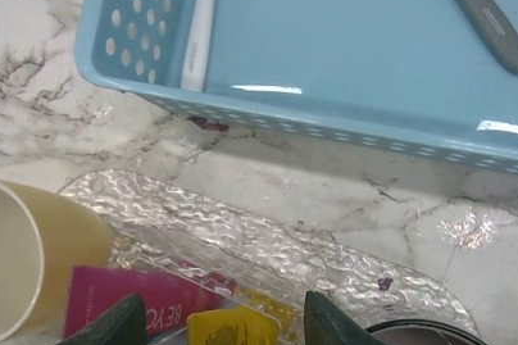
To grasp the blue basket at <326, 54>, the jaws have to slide right.
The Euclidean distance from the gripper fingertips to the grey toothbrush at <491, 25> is 22.9 cm.
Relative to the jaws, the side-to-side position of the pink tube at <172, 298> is 2.6 cm left.
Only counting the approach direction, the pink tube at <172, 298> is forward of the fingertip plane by 4.7 cm.
